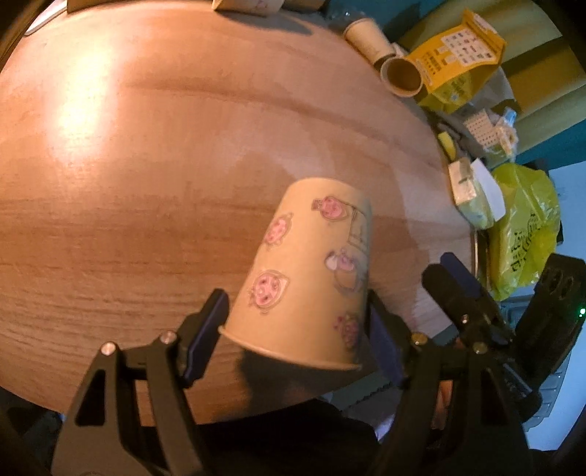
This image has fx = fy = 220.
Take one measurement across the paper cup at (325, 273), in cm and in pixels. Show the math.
Real size: about 5.1 cm
Edges: (251, 267), (367, 277)
Size in pixels = sqrt((367 - 251)^2 + (277 - 267)^2) = 116 px
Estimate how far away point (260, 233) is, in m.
0.149
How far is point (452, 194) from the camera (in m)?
0.318
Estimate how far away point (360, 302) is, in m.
0.089
